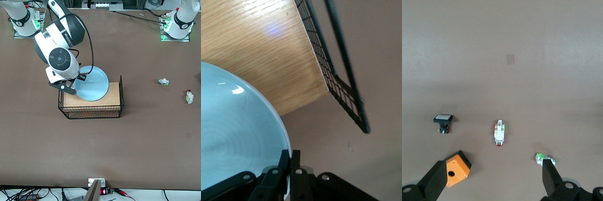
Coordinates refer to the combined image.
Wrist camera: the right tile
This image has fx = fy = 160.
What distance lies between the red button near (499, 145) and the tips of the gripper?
~358 mm
